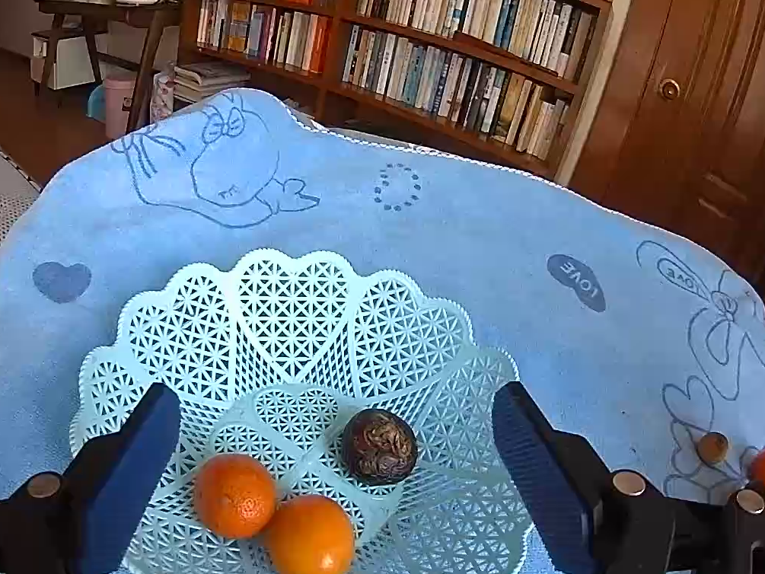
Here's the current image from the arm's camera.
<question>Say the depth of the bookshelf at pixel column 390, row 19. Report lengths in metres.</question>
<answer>1.379 m</answer>
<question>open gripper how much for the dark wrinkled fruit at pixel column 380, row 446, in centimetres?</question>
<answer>4.0 cm</answer>
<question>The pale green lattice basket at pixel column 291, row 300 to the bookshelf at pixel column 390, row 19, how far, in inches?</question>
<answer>54.8 in</answer>
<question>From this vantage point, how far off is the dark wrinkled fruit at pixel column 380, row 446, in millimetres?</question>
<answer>220 mm</answer>
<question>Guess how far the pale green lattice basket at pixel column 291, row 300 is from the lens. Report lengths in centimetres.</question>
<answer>27.9 cm</answer>
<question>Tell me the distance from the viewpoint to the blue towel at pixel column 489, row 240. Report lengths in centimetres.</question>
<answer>44.3 cm</answer>
